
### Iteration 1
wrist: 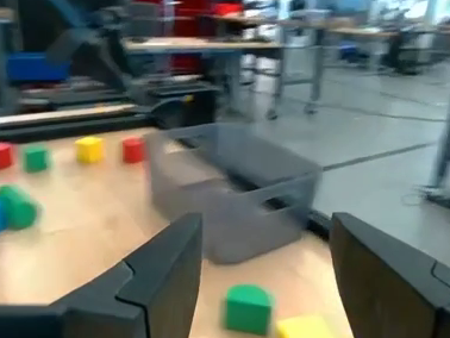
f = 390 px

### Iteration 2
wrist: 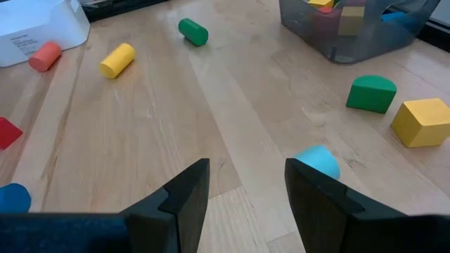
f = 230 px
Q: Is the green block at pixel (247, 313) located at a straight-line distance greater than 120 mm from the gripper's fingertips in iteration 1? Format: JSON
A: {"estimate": true}
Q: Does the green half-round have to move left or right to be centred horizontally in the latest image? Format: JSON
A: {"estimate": "left"}
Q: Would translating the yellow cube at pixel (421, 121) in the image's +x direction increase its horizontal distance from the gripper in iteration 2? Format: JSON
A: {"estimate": true}
